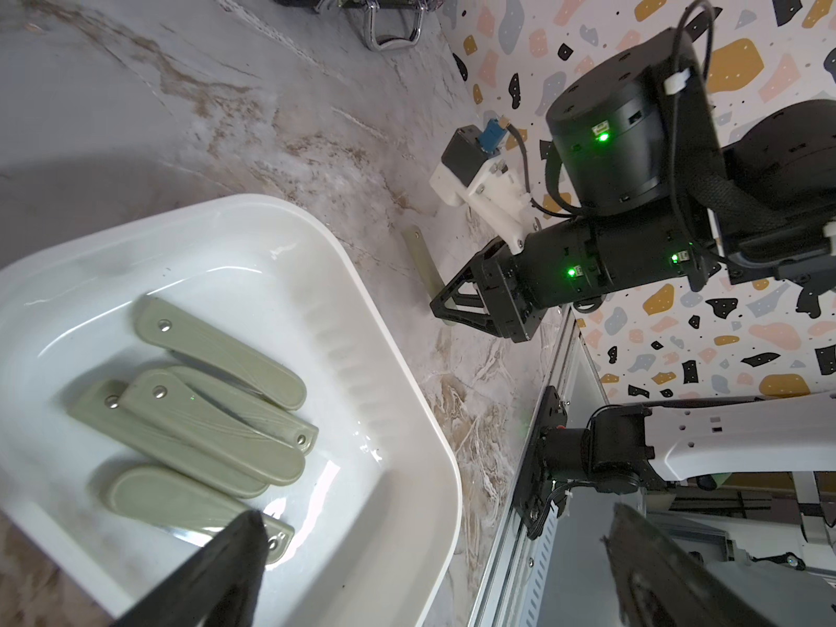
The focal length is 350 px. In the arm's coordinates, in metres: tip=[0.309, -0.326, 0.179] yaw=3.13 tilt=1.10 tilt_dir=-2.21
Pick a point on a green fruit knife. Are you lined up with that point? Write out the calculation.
Green fruit knife: at (424, 266)
Going straight down, the gripper lands at: (224, 493)
Error right in the image ≈ 0.159 m
Error up in the image ≈ 0.194 m
Image right, in the arm's axes = (cos(yaw), sin(yaw)) = (cos(3.13), sin(3.13)) = (-1.000, 0.012)
Image up, in the arm's axes = (-sin(yaw), cos(yaw)) = (-0.012, -1.000)
Move = error right * image right + error up * image up = 0.159 * (-1.000, 0.012) + 0.194 * (-0.012, -1.000) = (-0.161, -0.192) m
Goal = tip + move = (0.309, -0.326) + (-0.161, -0.192) = (0.148, -0.518) m
Length of the move = sqrt((-0.161)^2 + (-0.192)^2) = 0.251 m
Lined up (within 0.02 m)? 0.251 >= 0.02, so no
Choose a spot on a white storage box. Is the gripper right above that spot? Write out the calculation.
White storage box: at (418, 435)
Going straight down, the gripper lands at: (224, 493)
Error right in the image ≈ 0.109 m
Error up in the image ≈ 0.031 m
Image right, in the arm's axes = (cos(yaw), sin(yaw)) = (cos(3.13), sin(3.13)) = (-1.000, 0.012)
Image up, in the arm's axes = (-sin(yaw), cos(yaw)) = (-0.012, -1.000)
Move = error right * image right + error up * image up = 0.109 * (-1.000, 0.012) + 0.031 * (-0.012, -1.000) = (-0.109, -0.030) m
Goal = tip + move = (0.309, -0.326) + (-0.109, -0.030) = (0.200, -0.356) m
Length of the move = sqrt((-0.109)^2 + (-0.030)^2) = 0.113 m
Lined up (within 0.02 m)? 0.113 >= 0.02, so no
